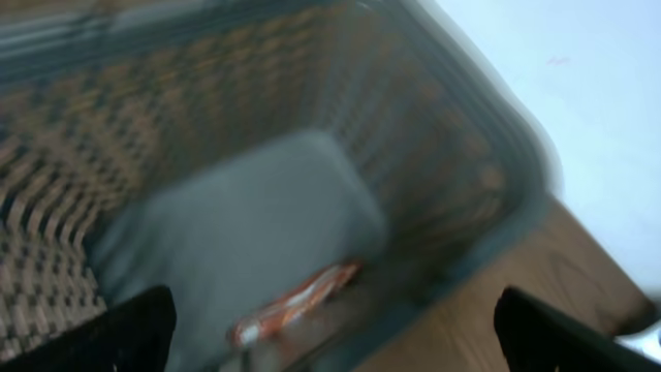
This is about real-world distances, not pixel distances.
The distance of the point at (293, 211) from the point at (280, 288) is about 0.107 m.
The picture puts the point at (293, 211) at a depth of 0.475 m.
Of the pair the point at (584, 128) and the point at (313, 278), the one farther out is the point at (584, 128).
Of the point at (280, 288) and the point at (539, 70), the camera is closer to the point at (280, 288).
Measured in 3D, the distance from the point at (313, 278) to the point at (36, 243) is 0.284 m.
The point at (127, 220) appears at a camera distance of 0.419 m.
